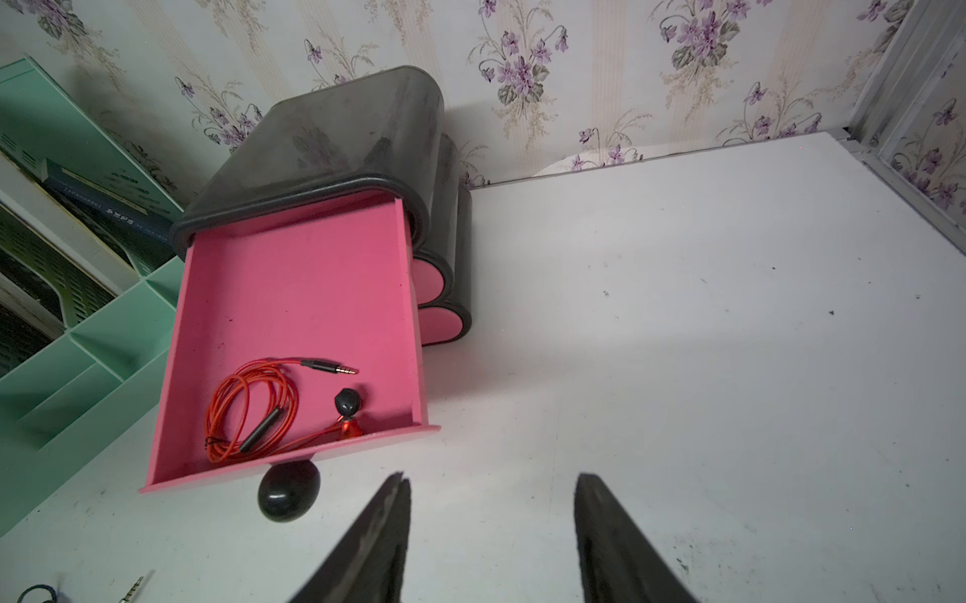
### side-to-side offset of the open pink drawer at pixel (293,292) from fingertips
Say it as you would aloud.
left: fifteen centimetres

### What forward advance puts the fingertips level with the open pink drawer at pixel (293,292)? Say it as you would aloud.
seventeen centimetres

